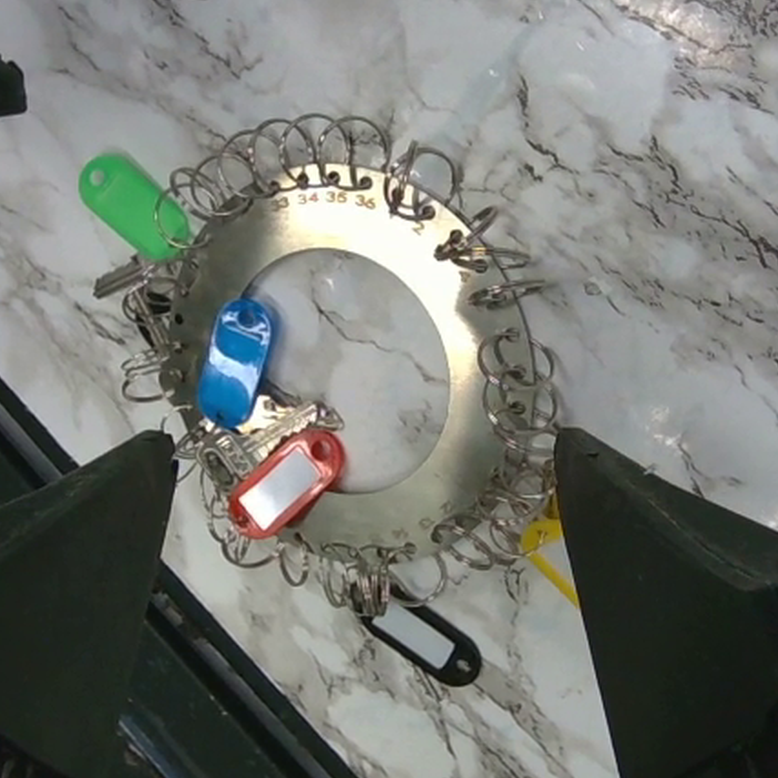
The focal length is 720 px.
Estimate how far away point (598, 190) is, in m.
0.20
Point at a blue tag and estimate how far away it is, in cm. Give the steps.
Position in the image: (245, 328)
Edge pixels: (217, 423), (252, 301)
Size in the image = sqrt((252 - 217)^2 + (423 - 301)^2) = 127 px
Actual size: about 4.8 cm
Depth = focal length * actual size / size in the image = 720 * 4.8 / 127 = 27.2 cm
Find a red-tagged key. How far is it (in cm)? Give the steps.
Position in the image: (305, 465)
Edge pixels: (237, 529), (336, 437)
Size in the image = sqrt((336 - 237)^2 + (529 - 437)^2) = 135 px
Actual size: about 5.0 cm
Depth = focal length * actual size / size in the image = 720 * 5.0 / 135 = 26.7 cm
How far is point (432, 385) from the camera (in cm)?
23.5
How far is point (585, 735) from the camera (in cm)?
23.9
